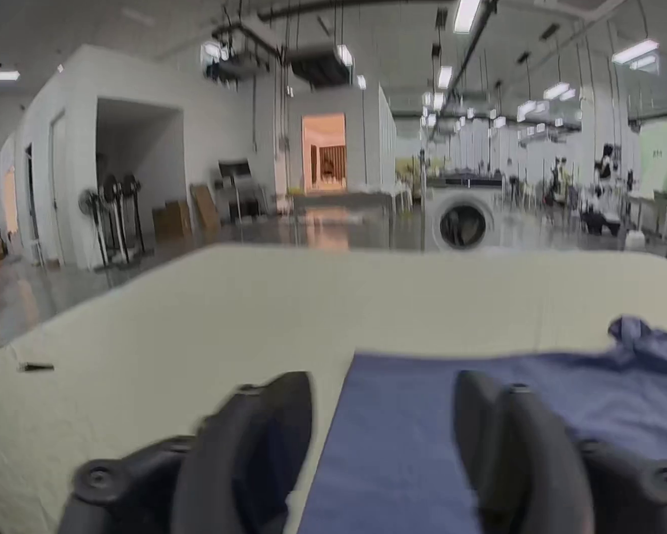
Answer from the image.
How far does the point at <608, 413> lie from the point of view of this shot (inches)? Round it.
9in.
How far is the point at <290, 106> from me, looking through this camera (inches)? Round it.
255in.
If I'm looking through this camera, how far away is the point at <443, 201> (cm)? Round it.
189cm.
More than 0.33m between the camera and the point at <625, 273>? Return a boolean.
True
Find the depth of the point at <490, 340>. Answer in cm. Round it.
43cm.
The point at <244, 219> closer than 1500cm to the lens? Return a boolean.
True
